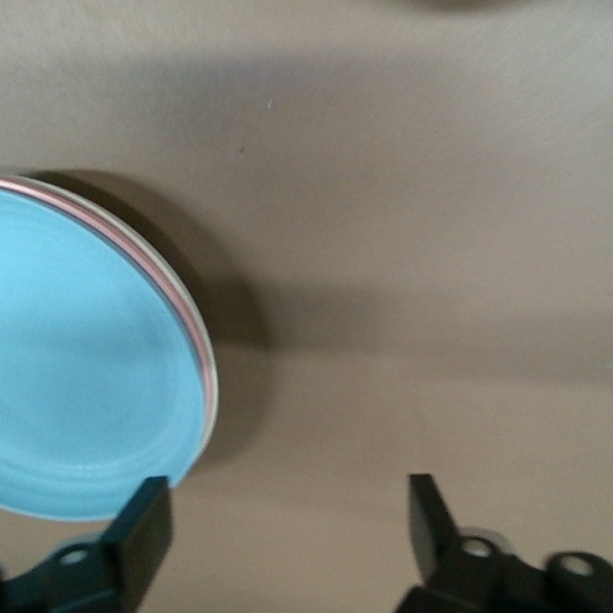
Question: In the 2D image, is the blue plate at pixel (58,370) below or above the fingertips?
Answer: Above

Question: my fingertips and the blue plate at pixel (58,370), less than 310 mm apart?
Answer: Yes

